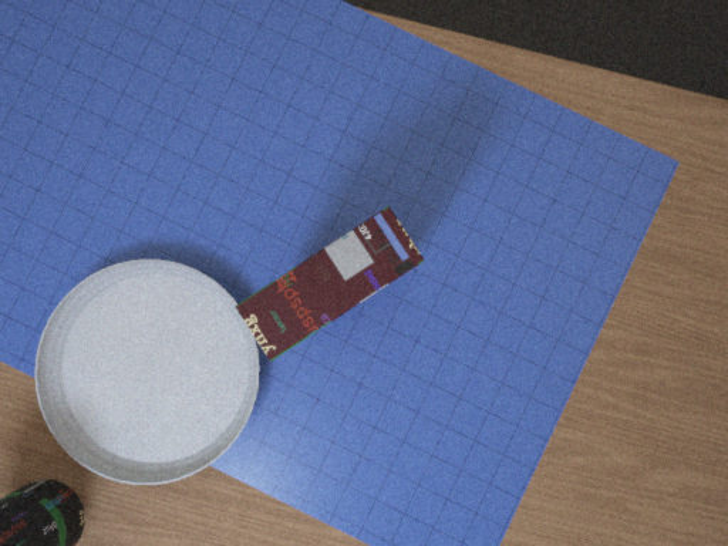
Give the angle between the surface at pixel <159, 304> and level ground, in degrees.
about 0 deg
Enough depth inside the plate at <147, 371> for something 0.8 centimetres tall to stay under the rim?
yes
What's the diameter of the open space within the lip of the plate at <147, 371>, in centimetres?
about 17.6 centimetres
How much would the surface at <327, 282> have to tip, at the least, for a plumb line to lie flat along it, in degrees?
about 90 deg
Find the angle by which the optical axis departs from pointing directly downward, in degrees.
about 2 deg
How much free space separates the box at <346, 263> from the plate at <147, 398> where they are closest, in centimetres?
about 2.5 centimetres
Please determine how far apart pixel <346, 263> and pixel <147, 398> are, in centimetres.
about 24.3 centimetres
